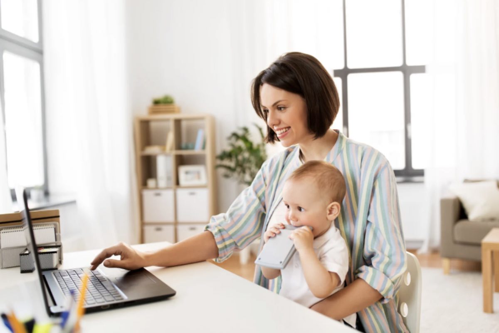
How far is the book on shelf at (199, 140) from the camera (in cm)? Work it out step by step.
Edge pixels: (202, 128), (197, 150)
Physical span ≈ 22.2 cm
Span in the image = √((202 - 197)² + (150 - 128)²) = 23 px
Focal length ≈ 490 px
Distance = focal length × physical span / span in the image = 490 × 22.2 / 23 = 473.0 cm
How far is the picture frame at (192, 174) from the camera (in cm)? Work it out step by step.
Edge pixels: (178, 175), (206, 175)
Physical span ≈ 28.7 cm
Span in the image = 206 - 178 = 28 px
Distance = focal length × physical span / span in the image = 490 × 28.7 / 28 = 502.2 cm
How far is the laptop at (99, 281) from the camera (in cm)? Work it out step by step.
Edge pixels: (22, 193), (176, 294)
Physical span ≈ 42.6 cm
Span in the image = √((176 - 22)² + (294 - 193)²) = 184 px
Distance = focal length × physical span / span in the image = 490 × 42.6 / 184 = 113.4 cm
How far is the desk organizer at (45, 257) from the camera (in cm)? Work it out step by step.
Edge pixels: (19, 261), (61, 257)
Physical span ≈ 12.5 cm
Span in the image = √((61 - 19)² + (261 - 257)²) = 42 px
Distance = focal length × physical span / span in the image = 490 × 12.5 / 42 = 145.8 cm
